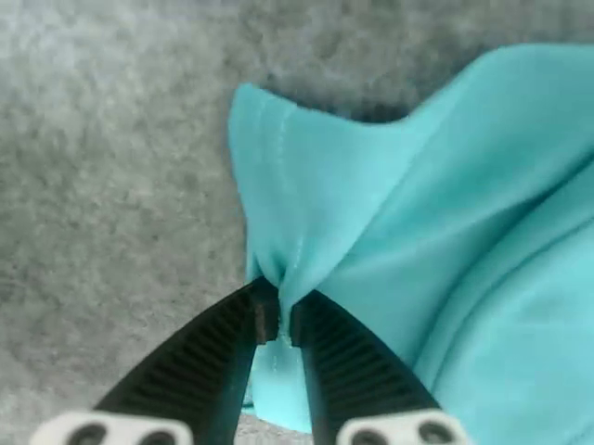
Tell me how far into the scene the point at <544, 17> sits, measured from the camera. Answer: 83 mm.
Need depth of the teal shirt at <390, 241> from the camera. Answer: 109 mm.
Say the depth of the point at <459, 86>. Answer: 89 mm.
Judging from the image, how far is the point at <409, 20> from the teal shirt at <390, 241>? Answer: 52 mm.
